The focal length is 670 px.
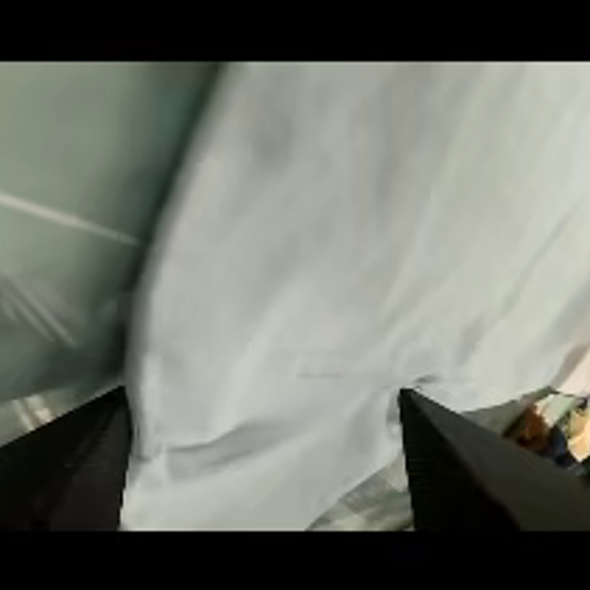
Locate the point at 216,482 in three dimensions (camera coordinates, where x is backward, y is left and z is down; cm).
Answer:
(-24.8, 2.9, 7.0)

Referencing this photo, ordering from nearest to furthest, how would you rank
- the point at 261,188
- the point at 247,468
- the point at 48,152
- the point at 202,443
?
the point at 48,152, the point at 261,188, the point at 202,443, the point at 247,468

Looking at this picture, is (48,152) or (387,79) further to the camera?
(387,79)

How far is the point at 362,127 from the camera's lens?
0.196 metres

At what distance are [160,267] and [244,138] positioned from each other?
0.121 ft

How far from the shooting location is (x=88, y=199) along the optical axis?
0.136 metres

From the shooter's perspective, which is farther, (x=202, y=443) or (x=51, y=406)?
(x=202, y=443)

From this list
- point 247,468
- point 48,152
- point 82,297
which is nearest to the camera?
point 48,152

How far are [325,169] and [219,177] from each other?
4.2cm

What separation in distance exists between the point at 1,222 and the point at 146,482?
0.380 ft

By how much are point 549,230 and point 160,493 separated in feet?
0.896

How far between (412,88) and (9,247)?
0.424ft

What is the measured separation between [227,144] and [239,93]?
0.039ft

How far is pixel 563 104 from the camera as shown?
11.87 inches

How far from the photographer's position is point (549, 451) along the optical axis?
2.596 feet

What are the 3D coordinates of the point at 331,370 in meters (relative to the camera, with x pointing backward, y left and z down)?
(-0.272, -0.015, 0.031)

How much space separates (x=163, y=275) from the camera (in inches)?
6.55

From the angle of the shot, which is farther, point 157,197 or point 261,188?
point 261,188

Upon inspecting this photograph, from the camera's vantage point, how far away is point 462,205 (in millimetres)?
280

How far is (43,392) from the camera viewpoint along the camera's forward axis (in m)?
0.157

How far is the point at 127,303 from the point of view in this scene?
0.531 ft

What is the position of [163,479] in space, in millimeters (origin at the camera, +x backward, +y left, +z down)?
(-219, 43, 61)

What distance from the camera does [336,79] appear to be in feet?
0.575
